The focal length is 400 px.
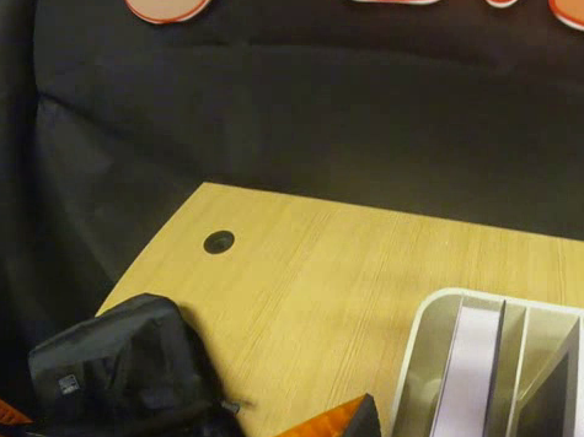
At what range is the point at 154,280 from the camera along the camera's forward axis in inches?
24.17

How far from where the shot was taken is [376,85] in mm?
434

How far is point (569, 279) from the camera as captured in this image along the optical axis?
1.400 ft

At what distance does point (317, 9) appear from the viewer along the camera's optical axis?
0.387 meters

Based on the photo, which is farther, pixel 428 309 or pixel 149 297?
pixel 149 297

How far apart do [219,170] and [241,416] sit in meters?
0.481

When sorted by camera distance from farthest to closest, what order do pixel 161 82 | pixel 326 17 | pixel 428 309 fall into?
pixel 161 82 > pixel 326 17 > pixel 428 309

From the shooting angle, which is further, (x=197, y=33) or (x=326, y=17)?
(x=197, y=33)

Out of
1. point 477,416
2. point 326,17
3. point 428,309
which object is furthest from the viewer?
point 326,17

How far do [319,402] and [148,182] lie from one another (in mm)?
675

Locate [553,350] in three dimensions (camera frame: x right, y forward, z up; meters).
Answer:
(0.209, 0.256, -0.129)

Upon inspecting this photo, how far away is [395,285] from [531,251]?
0.697 feet

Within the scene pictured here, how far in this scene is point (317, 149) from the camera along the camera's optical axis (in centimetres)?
57.5

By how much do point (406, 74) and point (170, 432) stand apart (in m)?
0.512

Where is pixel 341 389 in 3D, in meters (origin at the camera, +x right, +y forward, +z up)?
(0.040, 0.400, -0.213)

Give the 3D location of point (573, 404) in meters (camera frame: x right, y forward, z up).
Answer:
(0.134, 0.142, -0.112)

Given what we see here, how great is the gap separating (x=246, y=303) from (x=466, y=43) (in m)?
0.450

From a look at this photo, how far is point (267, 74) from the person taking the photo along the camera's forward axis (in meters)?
0.499

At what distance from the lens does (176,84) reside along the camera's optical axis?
59.0 cm

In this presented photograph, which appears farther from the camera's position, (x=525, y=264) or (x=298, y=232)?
(x=298, y=232)

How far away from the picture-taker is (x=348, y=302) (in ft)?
1.632

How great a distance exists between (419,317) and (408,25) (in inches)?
12.64

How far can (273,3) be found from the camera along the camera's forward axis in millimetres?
406
